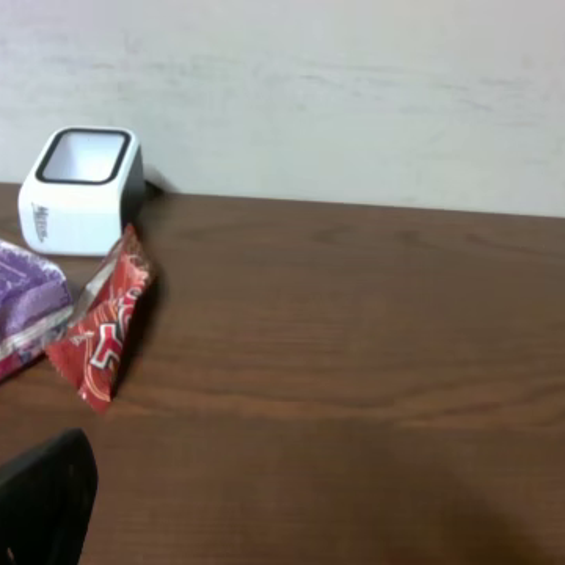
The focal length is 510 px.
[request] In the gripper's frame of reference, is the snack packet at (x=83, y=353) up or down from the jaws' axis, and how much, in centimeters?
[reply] It's 10 cm down.
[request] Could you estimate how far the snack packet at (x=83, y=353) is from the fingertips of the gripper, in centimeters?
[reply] Around 27 cm, I'd say.
